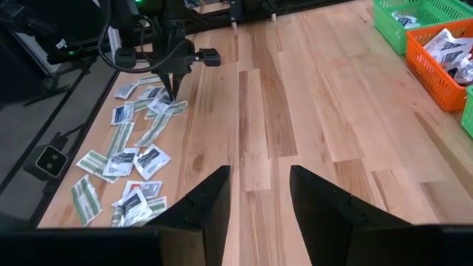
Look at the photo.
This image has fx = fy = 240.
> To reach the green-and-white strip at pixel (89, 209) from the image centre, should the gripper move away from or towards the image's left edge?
Towards.
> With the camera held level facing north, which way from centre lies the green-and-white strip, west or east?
West.
